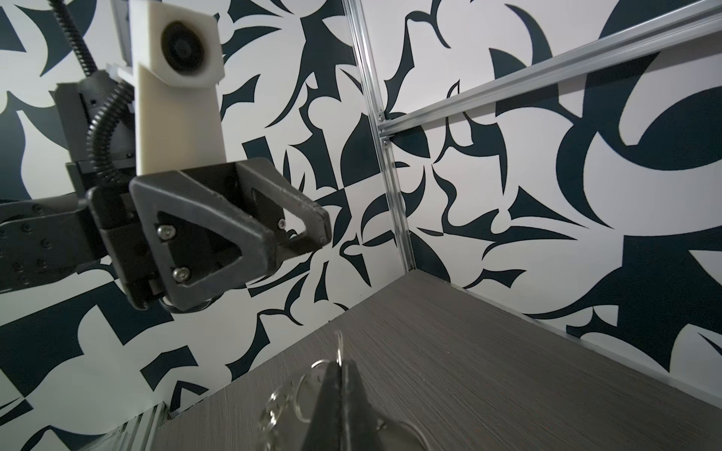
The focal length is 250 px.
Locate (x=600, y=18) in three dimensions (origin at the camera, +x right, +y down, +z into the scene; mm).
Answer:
(307, -236, 303)

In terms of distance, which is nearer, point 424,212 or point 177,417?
point 177,417

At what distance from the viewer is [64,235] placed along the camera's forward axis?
6.44 inches

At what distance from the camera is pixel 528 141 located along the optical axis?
1.371ft

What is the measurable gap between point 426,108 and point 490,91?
0.15 meters

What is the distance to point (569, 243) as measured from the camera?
419mm

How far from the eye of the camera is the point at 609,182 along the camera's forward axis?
35.1cm

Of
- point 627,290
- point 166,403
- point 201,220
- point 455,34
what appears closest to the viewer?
point 201,220

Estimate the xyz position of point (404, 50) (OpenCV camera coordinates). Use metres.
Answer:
(0.135, -0.376, 0.569)

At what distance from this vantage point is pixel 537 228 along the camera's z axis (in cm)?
45.6

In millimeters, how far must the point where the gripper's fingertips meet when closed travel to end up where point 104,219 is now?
130

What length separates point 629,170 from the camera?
0.33 meters

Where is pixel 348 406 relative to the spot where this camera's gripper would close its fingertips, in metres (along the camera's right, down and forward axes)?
(0.002, -0.005, -0.025)

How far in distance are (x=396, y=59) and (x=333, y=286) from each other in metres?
0.58

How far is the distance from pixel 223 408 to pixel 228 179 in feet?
1.80

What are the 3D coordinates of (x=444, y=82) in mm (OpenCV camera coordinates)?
(201, -277, 508)

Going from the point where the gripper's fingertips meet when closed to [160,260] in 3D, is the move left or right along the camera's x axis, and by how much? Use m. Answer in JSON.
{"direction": "left", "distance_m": 0.092}

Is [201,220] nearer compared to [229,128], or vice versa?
[201,220]

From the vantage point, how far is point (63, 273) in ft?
0.59

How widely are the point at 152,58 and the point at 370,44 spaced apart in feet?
2.22

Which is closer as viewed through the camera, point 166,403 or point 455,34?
point 455,34

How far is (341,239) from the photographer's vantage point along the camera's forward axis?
2.406ft

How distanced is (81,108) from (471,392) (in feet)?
1.79

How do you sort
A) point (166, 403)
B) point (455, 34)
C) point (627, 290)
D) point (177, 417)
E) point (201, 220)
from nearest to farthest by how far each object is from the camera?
point (201, 220) → point (627, 290) → point (455, 34) → point (177, 417) → point (166, 403)

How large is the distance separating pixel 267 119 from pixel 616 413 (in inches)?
29.86

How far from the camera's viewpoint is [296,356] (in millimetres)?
589

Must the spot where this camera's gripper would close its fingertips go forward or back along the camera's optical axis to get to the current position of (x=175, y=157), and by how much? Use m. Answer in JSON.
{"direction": "forward", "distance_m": 0.055}
